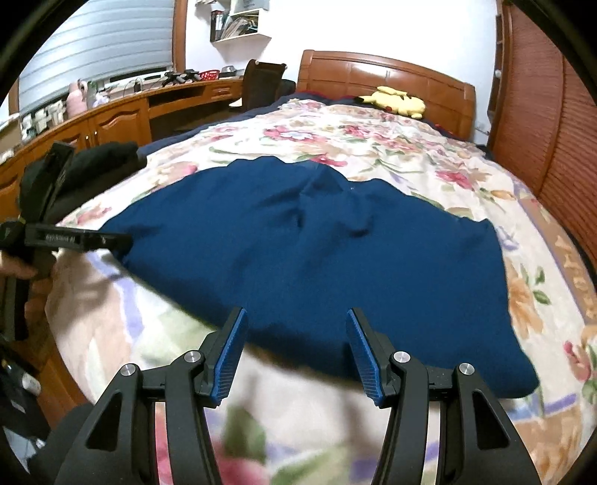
What depth would a depth sensor at the camera report for the point at (x=376, y=437)? Measure in inches.

approx. 4.2 in

Distance of the point at (x=155, y=125) from the lens? Measure in inches.

approx. 40.5 in

Along the camera's optical axis, how much farther is the point at (x=246, y=198) than the point at (x=274, y=290)? Measure in inches.

approx. 4.2 in

How long would a straight line from the point at (x=155, y=125) to the point at (x=332, y=439) be? Measure in inches.

approx. 61.0 in

The point at (x=332, y=439) — depth? Measure in inches.

approx. 4.2 in

